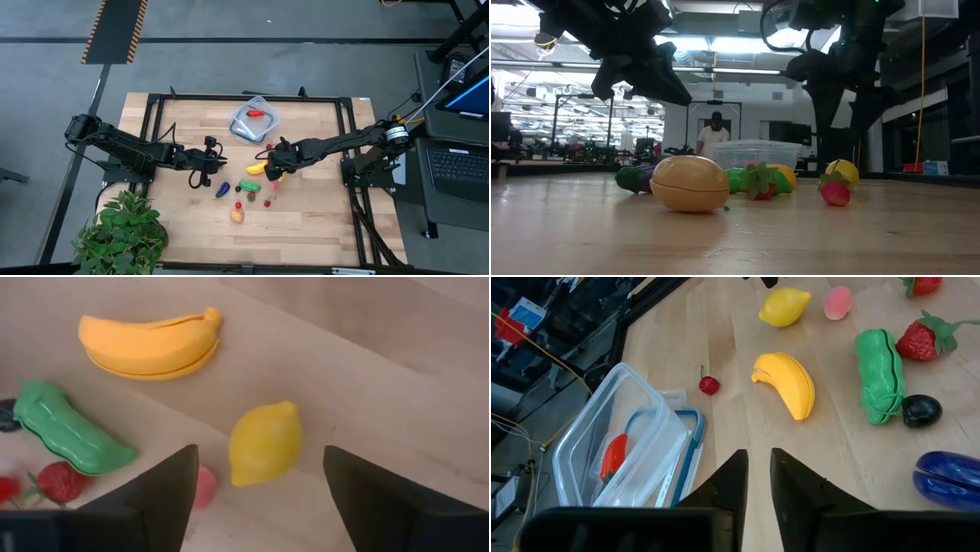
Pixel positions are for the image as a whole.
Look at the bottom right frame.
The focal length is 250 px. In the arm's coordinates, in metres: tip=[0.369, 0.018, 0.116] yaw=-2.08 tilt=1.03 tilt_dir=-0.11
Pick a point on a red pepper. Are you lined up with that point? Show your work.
Red pepper: pixel (613, 456)
Where the gripper would land if lowered straight down: (835, 509)
Gap right in the picture: about -0.274 m
Gap up in the picture: about 0.095 m
Picture right, in the arm's axes = (cos(yaw), sin(yaw)) = (cos(-2.08), sin(-2.08)) = (-0.487, -0.873)
Picture up, in the arm's axes = (-sin(yaw), cos(yaw)) = (0.873, -0.487)
Move = gap right * picture right + gap up * picture up = -0.274 * (-0.487, -0.873) + 0.095 * (0.873, -0.487) = (0.216, 0.193) m
Goal = tip + move = (0.369, 0.018) + (0.216, 0.193) = (0.585, 0.211) m
Length of the move = sqrt(0.216^2 + 0.193^2) = 0.290 m
Lined up (within 0.02 m)? 0.290 >= 0.02, so no
